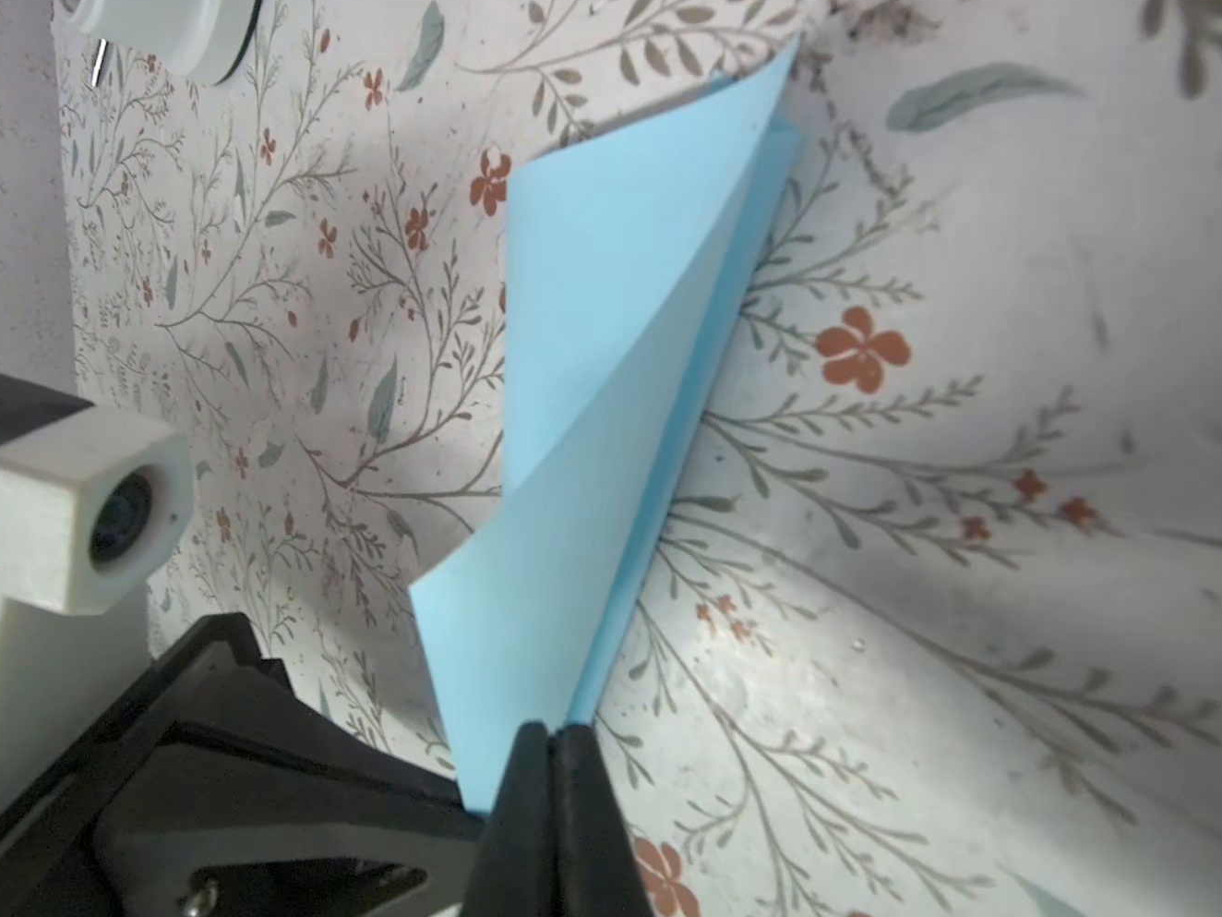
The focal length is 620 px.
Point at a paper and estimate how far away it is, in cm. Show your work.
Pixel: (640, 216)
Endpoints: (448, 742), (674, 109)
Span in the image = √((674 - 448)² + (742 - 109)²) = 672 px
Actual span ≈ 12.8 cm
Distance = focal length × actual span / span in the image = 620 × 12.8 / 672 = 11.8 cm
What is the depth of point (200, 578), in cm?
36.3
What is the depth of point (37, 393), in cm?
13.0
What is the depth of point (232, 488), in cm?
31.8
